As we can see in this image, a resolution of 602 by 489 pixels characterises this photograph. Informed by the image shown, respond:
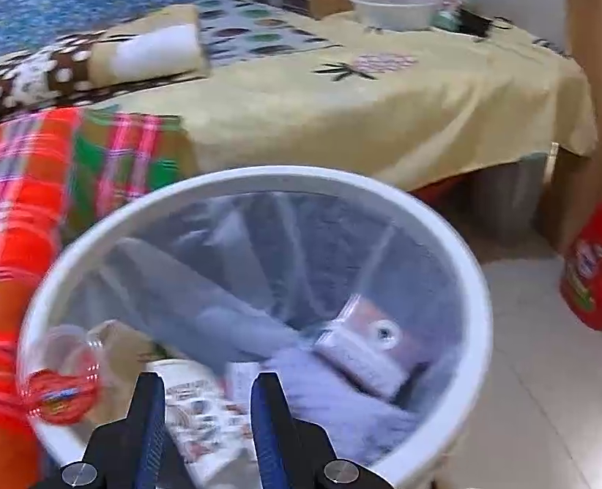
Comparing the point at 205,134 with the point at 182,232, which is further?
the point at 205,134

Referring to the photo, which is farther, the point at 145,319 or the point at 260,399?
the point at 145,319

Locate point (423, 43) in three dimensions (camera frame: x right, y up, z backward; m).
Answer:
(0.269, 0.408, -0.844)

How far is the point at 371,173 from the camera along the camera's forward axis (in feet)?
2.25

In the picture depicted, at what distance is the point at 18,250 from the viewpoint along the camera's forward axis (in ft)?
0.84

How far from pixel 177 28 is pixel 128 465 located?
2.643 ft

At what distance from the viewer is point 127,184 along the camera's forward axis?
1.605ft

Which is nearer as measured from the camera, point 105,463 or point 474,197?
point 105,463

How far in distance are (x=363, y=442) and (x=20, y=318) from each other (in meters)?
0.19

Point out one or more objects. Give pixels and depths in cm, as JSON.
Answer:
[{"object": "red-lidded plastic cup", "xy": [59, 386], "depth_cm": 17.0}, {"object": "white trash bin", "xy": [257, 177], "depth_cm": 31.4}, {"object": "pink drink carton", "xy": [367, 349], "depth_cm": 23.0}]

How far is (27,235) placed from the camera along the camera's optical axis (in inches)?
10.68

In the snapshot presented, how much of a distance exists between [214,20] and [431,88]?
72.3cm

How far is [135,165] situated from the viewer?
1.669 ft

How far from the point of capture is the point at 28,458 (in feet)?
0.51

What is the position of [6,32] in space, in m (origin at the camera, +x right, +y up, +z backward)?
(-0.896, 0.718, -1.113)

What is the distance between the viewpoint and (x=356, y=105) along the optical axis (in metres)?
0.64

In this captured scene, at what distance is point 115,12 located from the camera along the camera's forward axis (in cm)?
124.3

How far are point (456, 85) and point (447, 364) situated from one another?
0.60 metres
